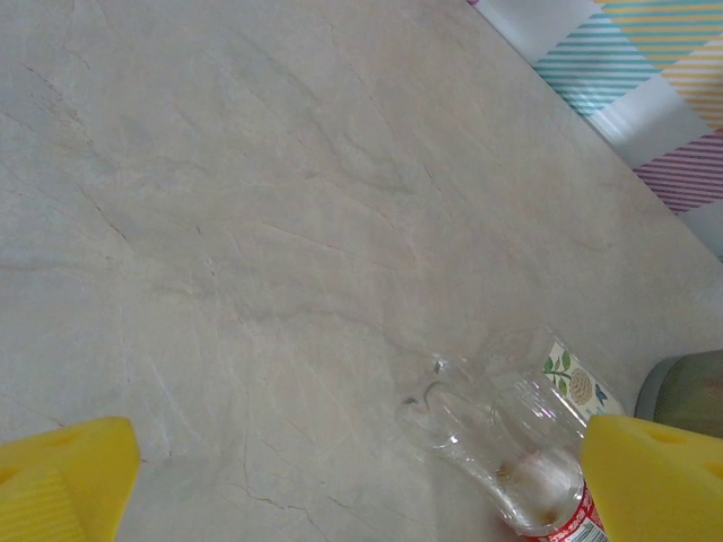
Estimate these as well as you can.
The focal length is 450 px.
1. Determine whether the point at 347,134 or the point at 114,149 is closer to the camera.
the point at 114,149
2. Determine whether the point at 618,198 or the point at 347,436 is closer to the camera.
the point at 347,436
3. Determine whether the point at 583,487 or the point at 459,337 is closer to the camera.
the point at 583,487
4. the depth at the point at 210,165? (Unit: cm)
approx. 28.1 cm
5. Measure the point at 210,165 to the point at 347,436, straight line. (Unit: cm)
approx. 19.1 cm
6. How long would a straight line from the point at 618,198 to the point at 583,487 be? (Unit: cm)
approx. 32.7 cm
